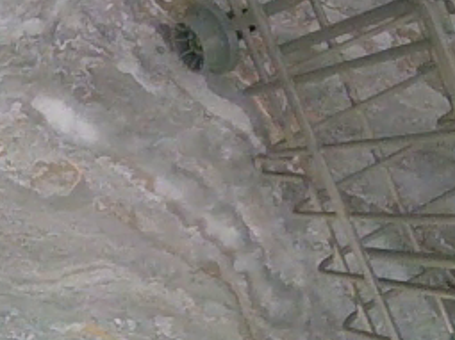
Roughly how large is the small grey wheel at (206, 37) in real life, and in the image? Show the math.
Actual span ≈ 3.0 cm
Opposite edges: (206, 4), (206, 70)
Span in pixels = 70 − 4 = 66 px
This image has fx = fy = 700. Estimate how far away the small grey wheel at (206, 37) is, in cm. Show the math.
Depth = focal length × actual span / span in pixels = 700 × 3.0 / 66 = 31.8 cm
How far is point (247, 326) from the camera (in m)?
0.337
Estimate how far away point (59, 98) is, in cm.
31.4
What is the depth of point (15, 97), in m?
0.305
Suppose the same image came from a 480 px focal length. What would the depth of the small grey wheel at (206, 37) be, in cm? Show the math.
Depth = focal length × actual span / span in pixels = 480 × 3.0 / 66 = 21.8 cm
